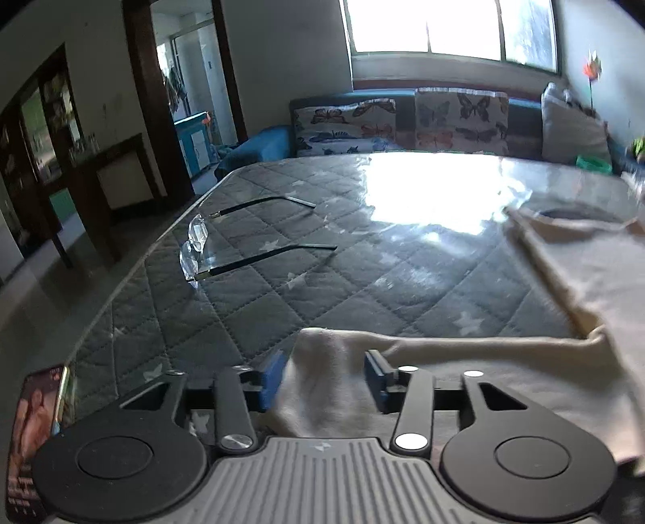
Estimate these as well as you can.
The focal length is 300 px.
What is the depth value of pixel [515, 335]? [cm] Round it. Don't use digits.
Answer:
Eighteen centimetres.
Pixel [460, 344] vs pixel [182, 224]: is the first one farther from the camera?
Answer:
No.
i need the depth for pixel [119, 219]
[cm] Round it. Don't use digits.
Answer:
Two hundred forty-four centimetres.
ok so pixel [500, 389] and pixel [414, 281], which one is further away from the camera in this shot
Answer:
Pixel [414, 281].
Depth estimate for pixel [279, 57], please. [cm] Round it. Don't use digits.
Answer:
One hundred fifty-three centimetres.
